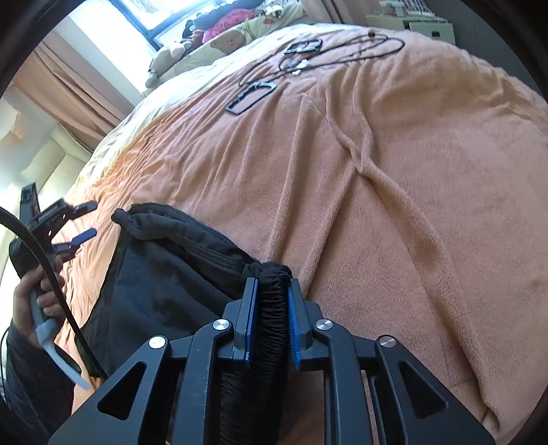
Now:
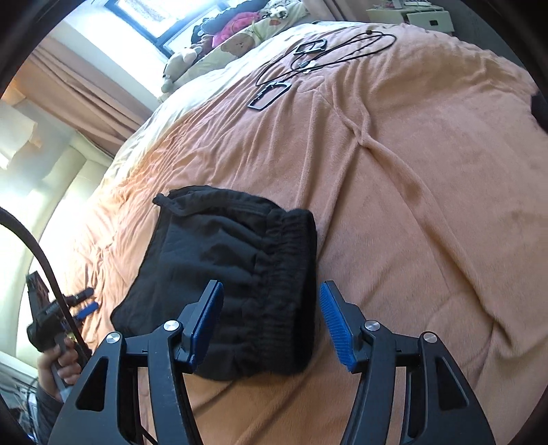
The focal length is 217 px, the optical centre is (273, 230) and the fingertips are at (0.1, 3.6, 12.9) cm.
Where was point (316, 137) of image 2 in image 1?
[301, 156]
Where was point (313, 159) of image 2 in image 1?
[295, 186]
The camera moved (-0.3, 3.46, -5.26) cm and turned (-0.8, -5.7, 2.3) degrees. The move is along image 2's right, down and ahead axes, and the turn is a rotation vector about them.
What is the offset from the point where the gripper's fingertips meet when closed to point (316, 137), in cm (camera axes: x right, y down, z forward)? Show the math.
Match in image 1: (301, 156)
Lens distortion: too large to triangulate
Depth by eye: about 21.7 cm
Right of the camera: about 4.6 cm
Down from the camera: about -10.0 cm
Offset = (right, down, depth) - fingertips = (4.6, -10.0, 21.7) - (0.1, 3.6, 12.9) = (4.5, -13.6, 8.8) cm
Between the fingers? no
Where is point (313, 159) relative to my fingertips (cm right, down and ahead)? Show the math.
Match in image 1: (295, 186)
Lens distortion: too large to triangulate
Depth by eye: about 20.6 cm
Right of the camera: about 4.0 cm
Down from the camera: about -7.1 cm
Offset = (right, down, depth) - fingertips = (4.0, -7.1, 20.6) - (0.1, 3.6, 12.9) = (3.9, -10.7, 7.7) cm
Between the fingers? no
